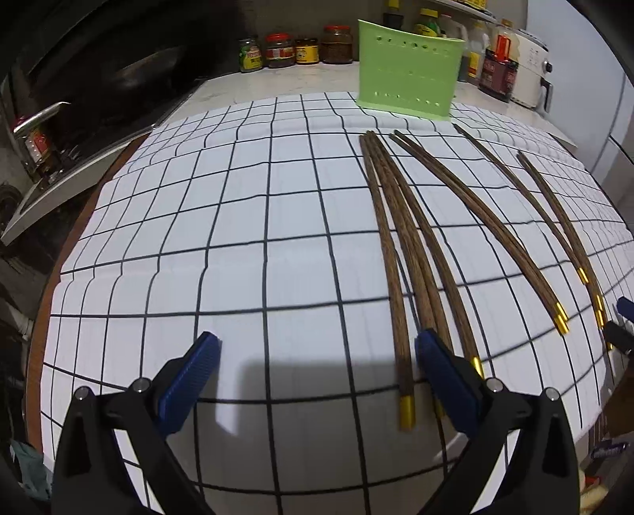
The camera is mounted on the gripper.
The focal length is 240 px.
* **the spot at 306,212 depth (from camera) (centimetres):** 16.5
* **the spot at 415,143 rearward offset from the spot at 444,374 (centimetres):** 13.6
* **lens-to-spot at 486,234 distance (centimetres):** 15.0
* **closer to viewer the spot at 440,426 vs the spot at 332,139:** spot at 440,426
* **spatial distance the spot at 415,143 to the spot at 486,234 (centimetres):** 12.4
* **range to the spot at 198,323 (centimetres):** 12.0
